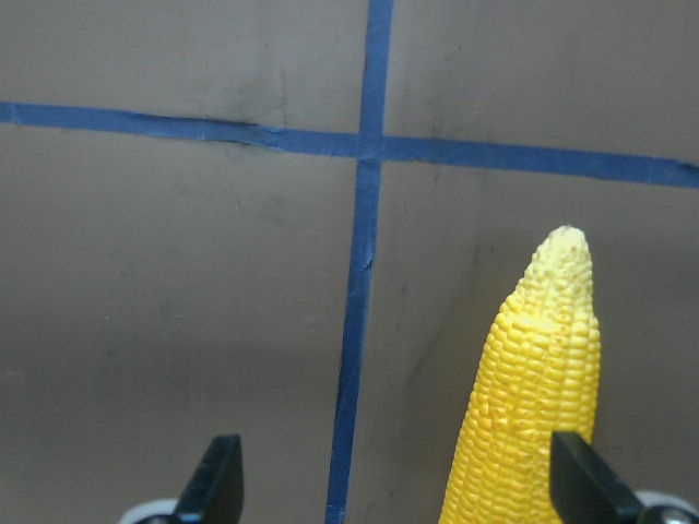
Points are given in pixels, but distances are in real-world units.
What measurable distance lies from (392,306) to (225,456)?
11.1cm

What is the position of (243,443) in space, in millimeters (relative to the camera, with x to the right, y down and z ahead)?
(-55, 91, 251)

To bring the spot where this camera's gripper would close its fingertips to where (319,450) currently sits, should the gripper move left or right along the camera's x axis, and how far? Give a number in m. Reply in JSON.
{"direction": "left", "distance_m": 0.029}

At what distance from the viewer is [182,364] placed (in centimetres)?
24.9

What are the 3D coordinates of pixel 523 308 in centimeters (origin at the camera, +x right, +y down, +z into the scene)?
(6.2, 1.7, 18.6)

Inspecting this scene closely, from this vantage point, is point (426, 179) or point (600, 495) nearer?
point (600, 495)

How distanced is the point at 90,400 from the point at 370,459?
14.9 cm

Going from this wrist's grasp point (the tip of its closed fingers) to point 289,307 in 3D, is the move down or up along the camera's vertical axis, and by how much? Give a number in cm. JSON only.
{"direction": "up", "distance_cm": 3.7}

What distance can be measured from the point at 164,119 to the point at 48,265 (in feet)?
0.321

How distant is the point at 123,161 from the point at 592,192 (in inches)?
8.15

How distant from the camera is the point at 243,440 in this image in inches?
9.88

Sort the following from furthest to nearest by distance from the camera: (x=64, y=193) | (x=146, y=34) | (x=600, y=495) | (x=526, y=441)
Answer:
(x=64, y=193) → (x=146, y=34) → (x=526, y=441) → (x=600, y=495)

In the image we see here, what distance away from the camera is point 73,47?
9.09 inches

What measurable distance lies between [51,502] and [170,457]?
8.3 centimetres

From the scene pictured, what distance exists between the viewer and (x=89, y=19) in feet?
0.745

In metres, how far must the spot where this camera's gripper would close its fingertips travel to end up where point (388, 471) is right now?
0.090

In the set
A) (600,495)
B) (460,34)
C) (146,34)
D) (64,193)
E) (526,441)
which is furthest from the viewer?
(64,193)

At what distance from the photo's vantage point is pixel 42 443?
274mm

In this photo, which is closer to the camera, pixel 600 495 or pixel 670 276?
pixel 600 495

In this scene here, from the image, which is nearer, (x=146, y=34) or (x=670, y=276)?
(x=670, y=276)

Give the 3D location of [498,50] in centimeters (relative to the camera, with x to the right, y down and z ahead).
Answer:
(5.7, -8.3, 20.0)

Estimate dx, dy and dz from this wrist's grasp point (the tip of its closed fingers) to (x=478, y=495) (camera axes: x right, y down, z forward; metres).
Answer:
(0.035, 0.030, 0.030)

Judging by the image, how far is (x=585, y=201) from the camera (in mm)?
204

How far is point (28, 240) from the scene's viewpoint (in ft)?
0.829

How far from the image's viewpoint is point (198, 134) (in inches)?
8.94

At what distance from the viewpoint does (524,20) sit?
0.196 m

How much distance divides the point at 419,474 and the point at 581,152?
0.160m
